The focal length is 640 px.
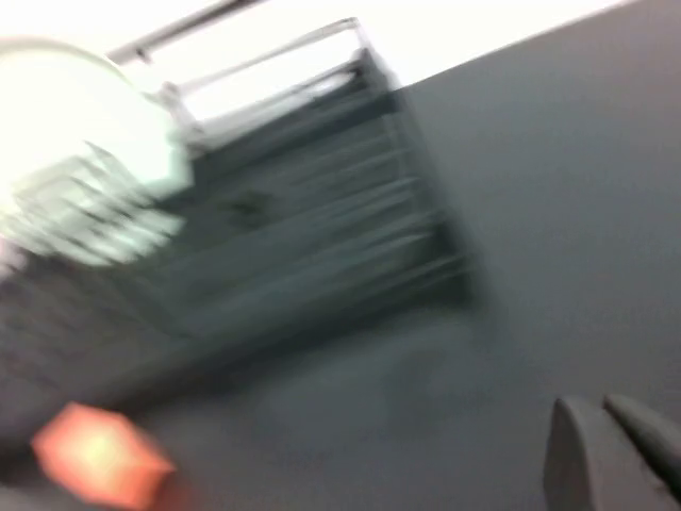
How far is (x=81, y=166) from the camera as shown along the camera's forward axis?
57.1 cm

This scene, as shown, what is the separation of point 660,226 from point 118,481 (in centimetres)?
35.7

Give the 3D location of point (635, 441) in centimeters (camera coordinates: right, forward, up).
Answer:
(4.4, 9.7, -2.6)

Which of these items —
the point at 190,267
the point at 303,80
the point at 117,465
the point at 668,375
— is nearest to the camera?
the point at 668,375

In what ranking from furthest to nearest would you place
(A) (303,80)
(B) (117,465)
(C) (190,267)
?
1. (A) (303,80)
2. (C) (190,267)
3. (B) (117,465)

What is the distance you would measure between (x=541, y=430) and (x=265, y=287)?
22.0cm

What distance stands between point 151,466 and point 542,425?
23.3cm

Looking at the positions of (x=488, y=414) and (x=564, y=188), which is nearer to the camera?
(x=488, y=414)

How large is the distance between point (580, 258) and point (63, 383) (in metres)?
0.362

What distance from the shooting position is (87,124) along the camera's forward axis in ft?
1.822

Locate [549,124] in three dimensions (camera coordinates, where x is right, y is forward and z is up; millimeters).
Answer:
(158, 484, 109)

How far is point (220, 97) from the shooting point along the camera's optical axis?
70.4 cm

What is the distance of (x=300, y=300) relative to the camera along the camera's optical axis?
17.65 inches

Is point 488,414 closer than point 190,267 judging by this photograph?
Yes

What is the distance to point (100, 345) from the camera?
474mm

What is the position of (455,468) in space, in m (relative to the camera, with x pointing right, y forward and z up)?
(0.060, 0.329, -0.101)

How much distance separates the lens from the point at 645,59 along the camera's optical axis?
1.621 feet

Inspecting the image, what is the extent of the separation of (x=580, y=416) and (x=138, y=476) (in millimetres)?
348

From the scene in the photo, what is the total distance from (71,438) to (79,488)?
0.032 m

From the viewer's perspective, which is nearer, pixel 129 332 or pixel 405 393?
pixel 405 393

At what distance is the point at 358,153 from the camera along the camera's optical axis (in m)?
0.537

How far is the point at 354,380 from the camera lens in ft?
1.290

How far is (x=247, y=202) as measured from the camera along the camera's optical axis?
0.543 m
